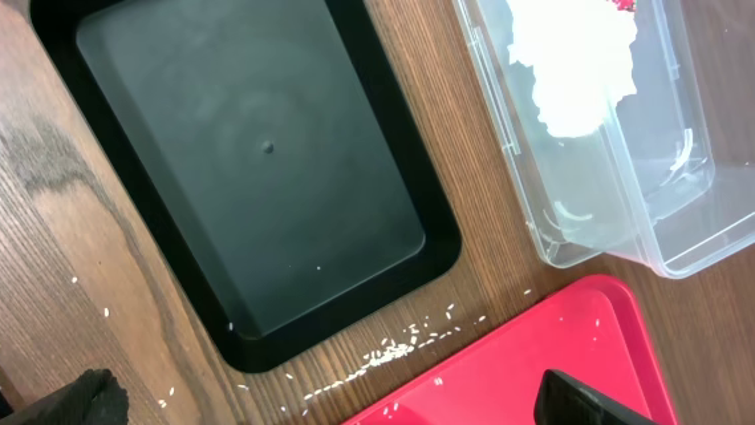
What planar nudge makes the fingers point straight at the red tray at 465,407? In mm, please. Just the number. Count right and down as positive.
[117, 224]
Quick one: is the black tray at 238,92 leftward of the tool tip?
Yes
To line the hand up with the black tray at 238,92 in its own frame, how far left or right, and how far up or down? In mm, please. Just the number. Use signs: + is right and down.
[-65, -32]
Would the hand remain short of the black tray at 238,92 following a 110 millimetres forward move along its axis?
Yes
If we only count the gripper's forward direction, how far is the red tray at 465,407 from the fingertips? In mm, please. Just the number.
202
